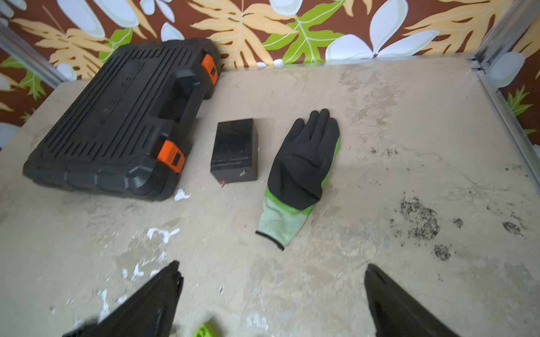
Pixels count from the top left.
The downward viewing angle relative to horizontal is 60 deg.
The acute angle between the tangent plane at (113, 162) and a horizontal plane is 1 deg.
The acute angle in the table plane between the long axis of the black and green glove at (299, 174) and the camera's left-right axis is 64 deg.
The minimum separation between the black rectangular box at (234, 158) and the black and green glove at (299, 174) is 22 mm.
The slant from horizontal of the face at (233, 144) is 2 deg.
